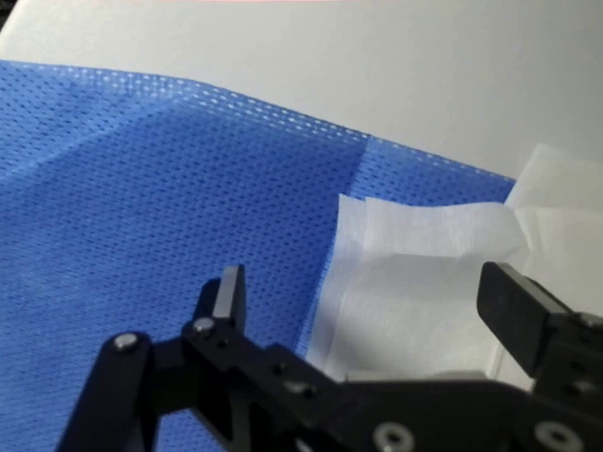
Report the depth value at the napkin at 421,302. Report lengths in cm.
19.5 centimetres
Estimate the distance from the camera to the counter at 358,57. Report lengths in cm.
18.0 centimetres
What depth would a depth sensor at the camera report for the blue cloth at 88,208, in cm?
19.0 centimetres
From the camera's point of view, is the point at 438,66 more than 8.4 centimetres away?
yes
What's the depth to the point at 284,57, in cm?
18.1 centimetres
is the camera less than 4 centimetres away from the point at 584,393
no
